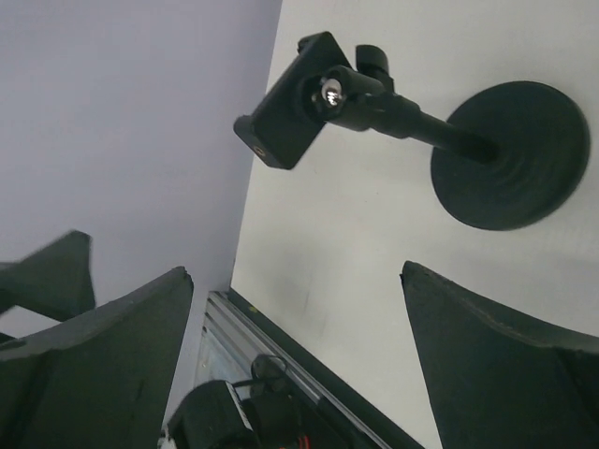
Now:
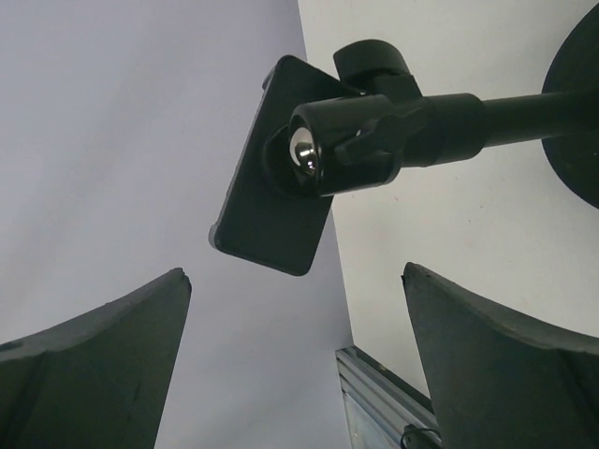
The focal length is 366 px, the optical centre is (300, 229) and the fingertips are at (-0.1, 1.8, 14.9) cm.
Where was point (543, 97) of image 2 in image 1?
[446, 124]
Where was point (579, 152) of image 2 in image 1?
[449, 170]
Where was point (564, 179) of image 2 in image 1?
[435, 186]
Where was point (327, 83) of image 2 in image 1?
[343, 61]
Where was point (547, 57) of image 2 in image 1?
[453, 106]
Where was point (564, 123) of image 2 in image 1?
[453, 143]
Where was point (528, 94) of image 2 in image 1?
[440, 119]
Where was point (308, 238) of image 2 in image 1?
[301, 148]
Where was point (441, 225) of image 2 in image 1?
[346, 197]
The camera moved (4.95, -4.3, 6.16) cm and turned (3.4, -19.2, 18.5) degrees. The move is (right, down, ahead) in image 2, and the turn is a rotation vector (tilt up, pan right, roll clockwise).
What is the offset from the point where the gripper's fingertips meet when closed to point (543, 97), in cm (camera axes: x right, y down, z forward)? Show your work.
Match in image 1: (446, 124)
Lens distortion: small
Corrected for the turn = (446, 124) rotated by (-3.4, 19.2, -18.5) degrees = (559, 59)
Disparity in y = 59 - 97 = -38 px
Pixels from centre = 59 - 229 = -170 px
Depth = (focal length * move down - pixels from centre * move ahead) / disparity = (366 * (-4.3) - (-170) * 6.16) / (-38) = (-1573.8 - (-1047.2)) / (-38) = -526.6 / (-38) = 13.9 cm
Right of the camera = (x - centre x) * depth / focal length = (543 - 300) * 13.9 / 366 = 9.2 cm
Down from the camera = (y - centre y) * depth / focal length = (97 - 229) * 13.9 / 366 = -5.0 cm
Offset = (right, down, depth) - fingertips = (9.2, -5.0, 13.9) - (-0.1, 1.8, 14.9) = (9.3, -6.8, -1.0) cm
Between the fingers? no
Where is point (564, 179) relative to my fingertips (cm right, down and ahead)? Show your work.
Match in image 1: (435, 186)
Lens distortion: small
Corrected for the turn = (435, 186) rotated by (-3.4, 19.2, -18.5) degrees = (573, 131)
Disparity in y = 131 - 179 = -48 px
Pixels from centre = 131 - 229 = -98 px
Depth = (focal length * move down - pixels from centre * move ahead) / disparity = (366 * (-4.3) - (-98) * 6.16) / (-48) = (-1573.8 - (-603.68)) / (-48) = -970.12 / (-48) = 20.2 cm
Right of the camera ~ 14.8 cm
Down from the camera ~ -2.8 cm
Offset = (right, down, depth) - fingertips = (14.8, -2.8, 20.2) - (-0.1, 1.8, 14.9) = (14.9, -4.6, 5.3) cm
Between the fingers? no
